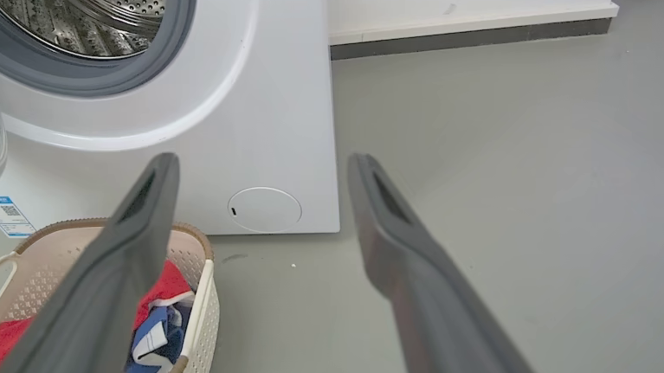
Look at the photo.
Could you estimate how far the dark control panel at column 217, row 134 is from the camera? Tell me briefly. I don't see the dark control panel anywhere in the frame.
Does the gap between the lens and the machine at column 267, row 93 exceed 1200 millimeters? Nope.
